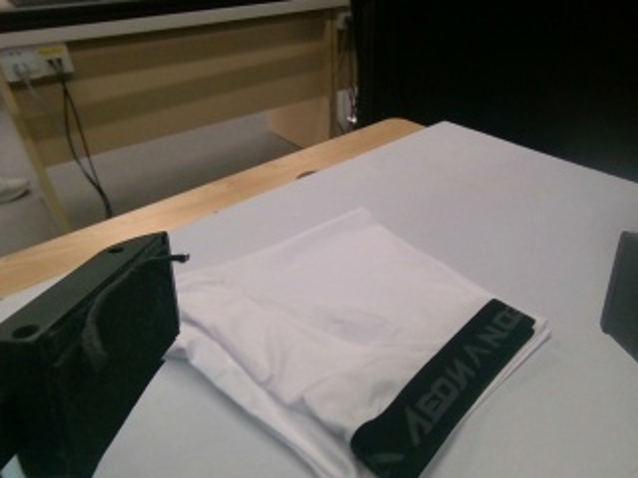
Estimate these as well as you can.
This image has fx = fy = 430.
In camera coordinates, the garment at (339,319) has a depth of 12.9 inches.
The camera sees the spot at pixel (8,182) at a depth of 80.9 inches.
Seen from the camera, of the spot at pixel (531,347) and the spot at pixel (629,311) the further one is the spot at pixel (531,347).
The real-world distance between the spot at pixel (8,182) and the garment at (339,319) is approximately 89.3 inches.
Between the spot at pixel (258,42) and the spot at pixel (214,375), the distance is 64.6 inches.
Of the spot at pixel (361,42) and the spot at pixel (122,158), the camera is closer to the spot at pixel (361,42).
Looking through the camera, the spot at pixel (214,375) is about 11.6 inches away.
